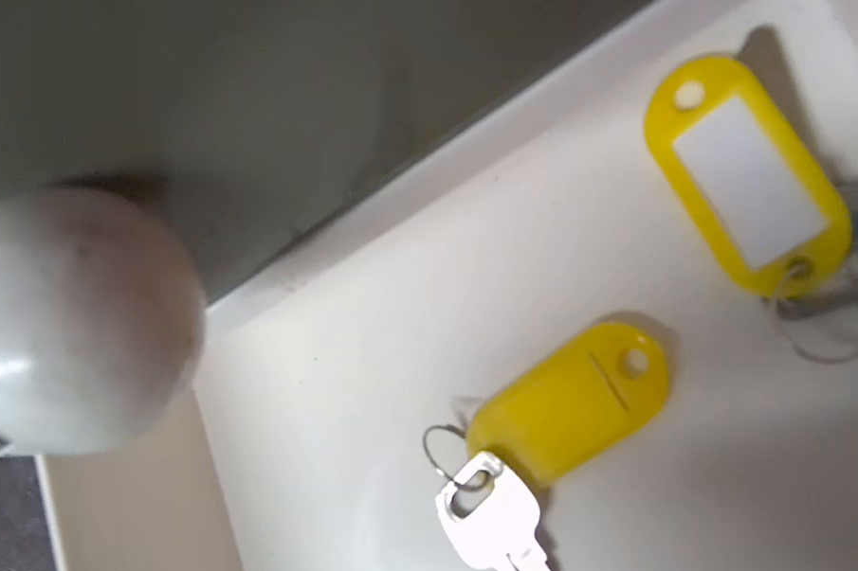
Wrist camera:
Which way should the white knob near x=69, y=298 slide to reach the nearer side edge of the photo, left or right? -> Left.
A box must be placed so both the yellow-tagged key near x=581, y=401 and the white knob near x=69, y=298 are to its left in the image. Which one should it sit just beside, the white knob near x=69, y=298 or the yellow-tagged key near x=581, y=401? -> The yellow-tagged key.
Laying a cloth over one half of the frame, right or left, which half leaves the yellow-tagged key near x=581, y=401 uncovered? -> Left.
